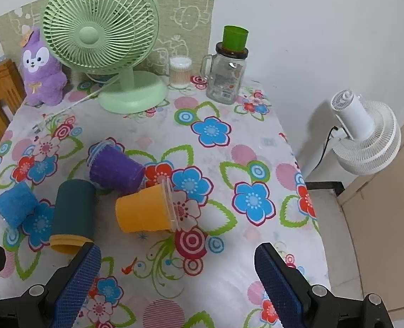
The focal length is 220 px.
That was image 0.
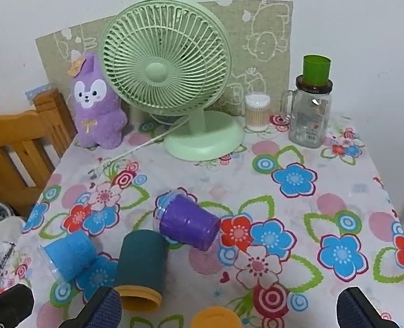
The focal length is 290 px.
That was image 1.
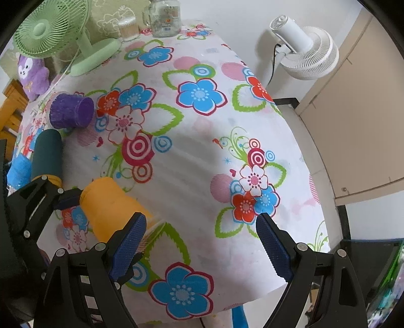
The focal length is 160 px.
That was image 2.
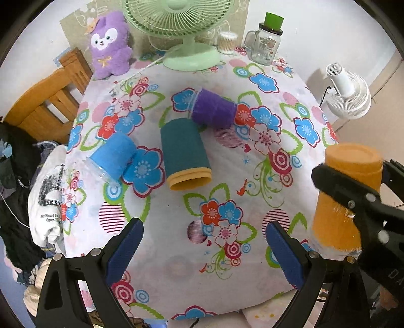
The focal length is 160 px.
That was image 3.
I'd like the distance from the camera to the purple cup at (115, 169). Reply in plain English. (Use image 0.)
Maybe 30.8cm.
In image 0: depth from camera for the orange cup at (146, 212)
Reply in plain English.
27.3cm.
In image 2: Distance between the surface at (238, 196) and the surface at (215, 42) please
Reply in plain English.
I get 36.7cm.
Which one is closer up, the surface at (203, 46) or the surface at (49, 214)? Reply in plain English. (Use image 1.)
The surface at (203, 46).
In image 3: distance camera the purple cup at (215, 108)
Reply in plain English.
It's roughly 24.2cm from the lens.
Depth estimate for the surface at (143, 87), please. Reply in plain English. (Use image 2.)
The camera is 23.7cm from the surface at (143, 87).
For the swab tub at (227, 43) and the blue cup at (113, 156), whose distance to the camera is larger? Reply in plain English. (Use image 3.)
It would be the swab tub.
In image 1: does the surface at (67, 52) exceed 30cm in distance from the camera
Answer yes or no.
Yes
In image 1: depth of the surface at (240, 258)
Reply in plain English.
I'd estimate 40.1cm.
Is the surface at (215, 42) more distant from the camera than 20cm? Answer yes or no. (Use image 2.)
Yes
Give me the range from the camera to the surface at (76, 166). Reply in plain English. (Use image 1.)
63.3cm from the camera.
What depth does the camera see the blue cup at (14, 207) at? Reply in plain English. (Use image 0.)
That's 24.9cm.
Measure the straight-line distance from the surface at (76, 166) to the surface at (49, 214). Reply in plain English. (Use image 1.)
Looks like 14.5cm.
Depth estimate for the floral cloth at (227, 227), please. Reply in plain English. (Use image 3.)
The depth is 23.9cm.
